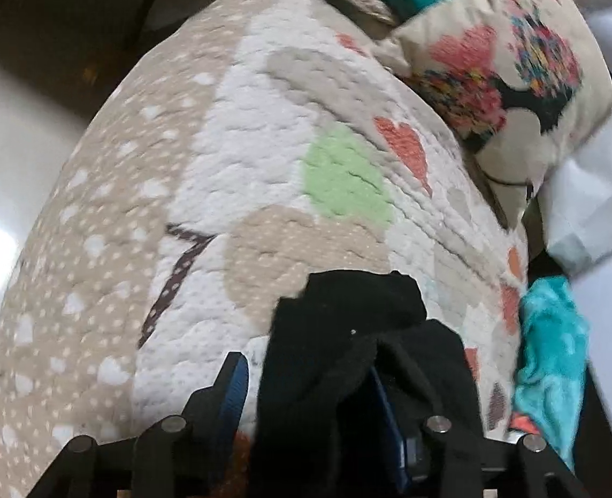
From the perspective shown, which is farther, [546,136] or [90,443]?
[546,136]

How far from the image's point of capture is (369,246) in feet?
0.75

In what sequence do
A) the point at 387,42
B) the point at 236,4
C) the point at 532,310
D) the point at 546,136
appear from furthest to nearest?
the point at 532,310, the point at 546,136, the point at 387,42, the point at 236,4

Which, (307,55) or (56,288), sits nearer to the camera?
(56,288)

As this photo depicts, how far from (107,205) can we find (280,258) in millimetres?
97

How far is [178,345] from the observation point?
135 millimetres

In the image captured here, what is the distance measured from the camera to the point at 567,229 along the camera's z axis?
49.8 cm

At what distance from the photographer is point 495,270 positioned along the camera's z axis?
15.94 inches

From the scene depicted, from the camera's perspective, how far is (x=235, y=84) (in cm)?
19.5

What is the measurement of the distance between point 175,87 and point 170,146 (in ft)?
0.17

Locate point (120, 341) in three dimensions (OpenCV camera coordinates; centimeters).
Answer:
(-8.2, 3.9, 12.4)

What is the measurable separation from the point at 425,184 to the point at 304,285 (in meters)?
0.20

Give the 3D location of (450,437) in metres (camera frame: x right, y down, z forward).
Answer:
(0.033, 0.042, 0.061)

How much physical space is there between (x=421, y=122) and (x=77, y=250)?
35.6 cm

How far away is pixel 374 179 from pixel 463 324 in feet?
0.64

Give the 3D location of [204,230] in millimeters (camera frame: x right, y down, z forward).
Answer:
(-50, -10, 157)

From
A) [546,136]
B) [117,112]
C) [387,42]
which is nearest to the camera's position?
[117,112]

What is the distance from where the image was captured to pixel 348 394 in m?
0.10

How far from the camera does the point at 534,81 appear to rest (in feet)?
1.02

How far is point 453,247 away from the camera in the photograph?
33.7cm

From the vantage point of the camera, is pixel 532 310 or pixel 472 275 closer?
pixel 472 275

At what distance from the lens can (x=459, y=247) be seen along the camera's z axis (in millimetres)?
345

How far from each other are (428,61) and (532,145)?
19.0cm
